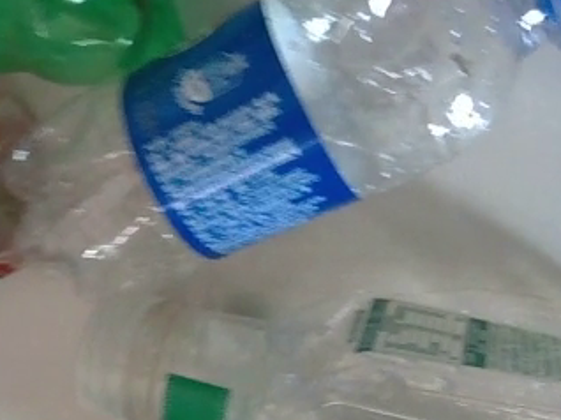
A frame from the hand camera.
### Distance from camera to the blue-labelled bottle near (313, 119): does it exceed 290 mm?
No

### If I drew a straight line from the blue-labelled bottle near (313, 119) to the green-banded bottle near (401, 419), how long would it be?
71 mm

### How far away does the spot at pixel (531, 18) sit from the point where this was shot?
152 mm

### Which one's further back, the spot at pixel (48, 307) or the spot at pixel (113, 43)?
The spot at pixel (48, 307)

